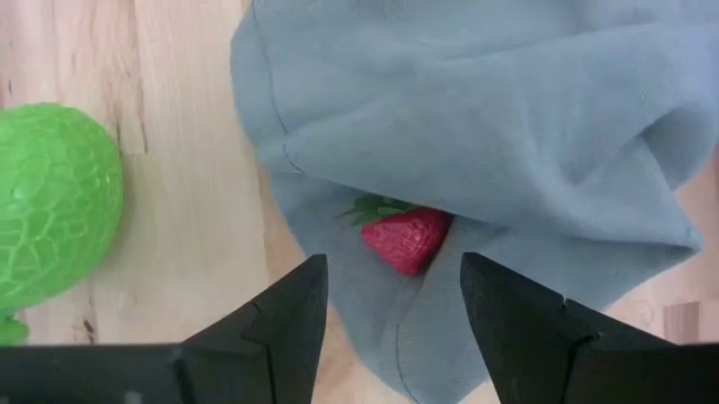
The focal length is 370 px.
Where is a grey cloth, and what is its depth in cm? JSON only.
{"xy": [472, 125], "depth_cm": 9.9}
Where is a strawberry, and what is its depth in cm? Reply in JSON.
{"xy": [407, 237], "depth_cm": 12.4}
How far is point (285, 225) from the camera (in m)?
0.15
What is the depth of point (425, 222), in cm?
12.3
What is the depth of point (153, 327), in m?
0.15
